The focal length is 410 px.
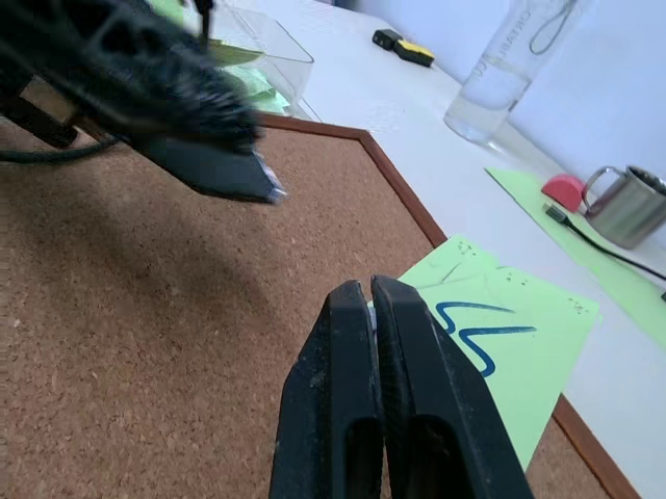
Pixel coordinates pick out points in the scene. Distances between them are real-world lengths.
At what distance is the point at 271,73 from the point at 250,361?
246 millimetres

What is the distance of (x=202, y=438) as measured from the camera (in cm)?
14.4

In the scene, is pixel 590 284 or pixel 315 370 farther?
pixel 590 284

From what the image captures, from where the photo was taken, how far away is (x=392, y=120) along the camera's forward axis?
1.510ft

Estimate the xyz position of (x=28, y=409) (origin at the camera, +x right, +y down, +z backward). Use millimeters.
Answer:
(-96, 51, -130)

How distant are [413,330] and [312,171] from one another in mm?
239

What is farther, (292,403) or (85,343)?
(85,343)

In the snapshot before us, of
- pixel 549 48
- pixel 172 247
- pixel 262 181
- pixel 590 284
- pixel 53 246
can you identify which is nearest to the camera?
pixel 262 181

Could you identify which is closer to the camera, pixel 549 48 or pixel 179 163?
pixel 179 163

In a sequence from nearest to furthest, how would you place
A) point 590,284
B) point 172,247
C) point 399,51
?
1. point 172,247
2. point 590,284
3. point 399,51

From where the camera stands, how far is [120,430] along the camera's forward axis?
5.34 inches

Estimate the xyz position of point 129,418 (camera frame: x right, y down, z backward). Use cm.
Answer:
(-6.8, 5.8, -13.9)

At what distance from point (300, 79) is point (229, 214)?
0.173m

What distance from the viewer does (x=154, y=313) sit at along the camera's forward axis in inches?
6.71

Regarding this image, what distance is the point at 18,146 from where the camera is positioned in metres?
0.208

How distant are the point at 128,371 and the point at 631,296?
0.420 meters

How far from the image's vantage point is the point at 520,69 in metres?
0.467

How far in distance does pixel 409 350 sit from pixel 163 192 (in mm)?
192

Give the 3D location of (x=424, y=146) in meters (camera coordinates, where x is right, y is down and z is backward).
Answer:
(0.104, -0.113, -0.442)

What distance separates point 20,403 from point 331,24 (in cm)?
69.6

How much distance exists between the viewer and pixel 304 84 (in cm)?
35.3

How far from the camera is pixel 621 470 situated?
0.712ft

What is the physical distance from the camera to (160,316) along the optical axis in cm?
17.0
